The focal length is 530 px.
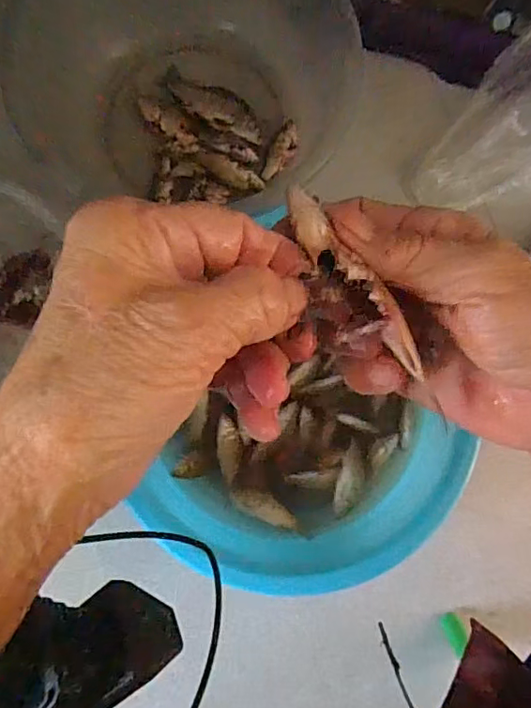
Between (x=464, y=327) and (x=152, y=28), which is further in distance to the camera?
(x=152, y=28)

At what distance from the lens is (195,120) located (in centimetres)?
69.0

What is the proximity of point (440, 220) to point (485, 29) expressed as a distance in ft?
2.069

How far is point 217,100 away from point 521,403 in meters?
0.623

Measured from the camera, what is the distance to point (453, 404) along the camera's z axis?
0.718ft

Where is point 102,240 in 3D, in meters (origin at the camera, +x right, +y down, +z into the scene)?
(-0.047, -0.033, 0.155)

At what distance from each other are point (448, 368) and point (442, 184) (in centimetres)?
55.8

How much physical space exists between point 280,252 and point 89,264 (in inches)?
2.76

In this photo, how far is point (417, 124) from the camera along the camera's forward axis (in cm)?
70.0

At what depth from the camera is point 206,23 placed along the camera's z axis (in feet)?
2.311

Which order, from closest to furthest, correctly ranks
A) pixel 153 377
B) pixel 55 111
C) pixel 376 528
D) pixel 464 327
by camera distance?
pixel 153 377 → pixel 464 327 → pixel 376 528 → pixel 55 111

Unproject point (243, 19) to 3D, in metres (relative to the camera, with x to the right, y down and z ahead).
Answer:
(-0.029, -0.439, 0.699)

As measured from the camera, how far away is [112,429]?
0.146m

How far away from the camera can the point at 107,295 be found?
0.501 feet

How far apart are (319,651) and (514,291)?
0.609m

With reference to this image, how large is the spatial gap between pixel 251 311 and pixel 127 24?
2.254 feet

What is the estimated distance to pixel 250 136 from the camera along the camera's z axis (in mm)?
691

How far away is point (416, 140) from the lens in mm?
702

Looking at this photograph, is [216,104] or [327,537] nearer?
[327,537]

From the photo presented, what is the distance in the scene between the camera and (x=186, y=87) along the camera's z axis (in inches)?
27.37

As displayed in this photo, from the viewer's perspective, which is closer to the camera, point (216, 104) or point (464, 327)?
point (464, 327)

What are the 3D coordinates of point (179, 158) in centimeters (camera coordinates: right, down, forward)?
(-11.0, -25.2, 68.5)

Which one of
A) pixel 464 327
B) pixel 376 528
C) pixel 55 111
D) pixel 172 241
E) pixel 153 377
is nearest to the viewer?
pixel 153 377
